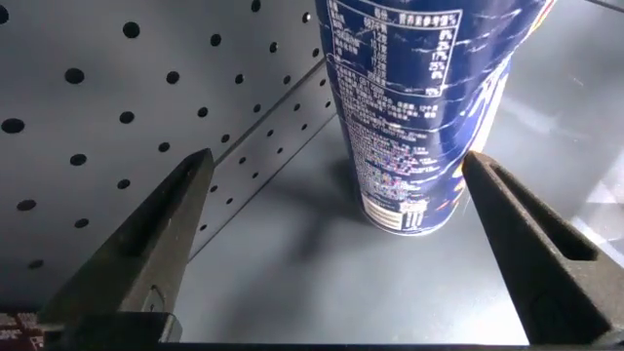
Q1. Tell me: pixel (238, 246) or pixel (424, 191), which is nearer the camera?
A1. pixel (424, 191)

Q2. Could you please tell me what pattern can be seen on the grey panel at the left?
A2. Rows of small round holes

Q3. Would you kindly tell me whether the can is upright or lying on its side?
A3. Standing upright

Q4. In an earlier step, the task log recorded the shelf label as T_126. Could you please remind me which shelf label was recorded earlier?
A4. The recorded shelf label was T_126.

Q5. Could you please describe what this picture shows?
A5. A blue can with white printed text sits on a smooth grey surface between two dark gripper fingers, next to a grey panel with holes.

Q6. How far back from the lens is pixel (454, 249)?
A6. 7.5 in

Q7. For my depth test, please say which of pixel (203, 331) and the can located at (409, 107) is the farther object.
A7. pixel (203, 331)

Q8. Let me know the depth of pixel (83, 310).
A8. 2.5 in

